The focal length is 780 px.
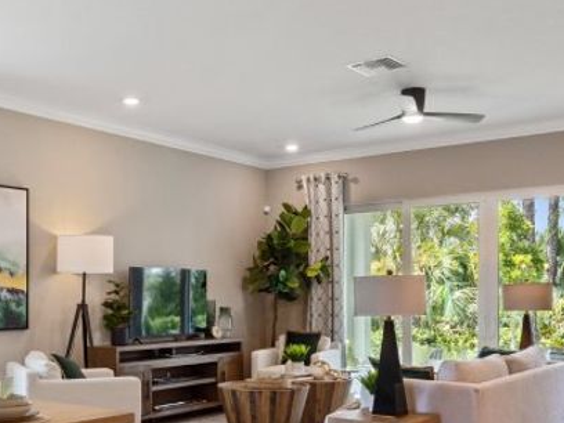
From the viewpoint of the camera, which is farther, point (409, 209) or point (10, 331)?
point (409, 209)

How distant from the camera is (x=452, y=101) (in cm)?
682

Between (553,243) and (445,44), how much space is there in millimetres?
3122

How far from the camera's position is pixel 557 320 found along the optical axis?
7.58 m

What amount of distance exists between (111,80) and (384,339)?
8.97 feet

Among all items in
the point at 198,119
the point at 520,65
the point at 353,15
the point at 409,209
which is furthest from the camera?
the point at 409,209

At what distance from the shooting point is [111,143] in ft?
23.3

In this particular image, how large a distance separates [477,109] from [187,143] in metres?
2.77

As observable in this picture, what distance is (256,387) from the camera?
6.02 metres

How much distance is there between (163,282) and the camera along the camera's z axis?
7242 millimetres

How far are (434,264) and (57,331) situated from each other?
3.97 m

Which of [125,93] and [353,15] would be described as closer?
[353,15]

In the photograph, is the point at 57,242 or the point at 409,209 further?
the point at 409,209

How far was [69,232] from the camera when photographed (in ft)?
21.4

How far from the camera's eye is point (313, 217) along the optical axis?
8.79 metres

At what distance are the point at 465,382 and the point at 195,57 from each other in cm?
270

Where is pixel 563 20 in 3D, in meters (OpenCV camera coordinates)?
(1.57, -1.08, 4.88)

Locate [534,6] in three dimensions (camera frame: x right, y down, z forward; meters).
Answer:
(1.34, -1.10, 4.63)

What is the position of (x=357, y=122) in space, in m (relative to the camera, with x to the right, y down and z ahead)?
(0.66, -0.81, 7.49)

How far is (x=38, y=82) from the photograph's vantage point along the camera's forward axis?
564 centimetres

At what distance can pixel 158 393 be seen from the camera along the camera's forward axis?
712 cm

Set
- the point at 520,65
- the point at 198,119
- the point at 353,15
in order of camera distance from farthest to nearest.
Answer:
the point at 198,119
the point at 520,65
the point at 353,15

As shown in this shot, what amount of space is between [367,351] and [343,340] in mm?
310
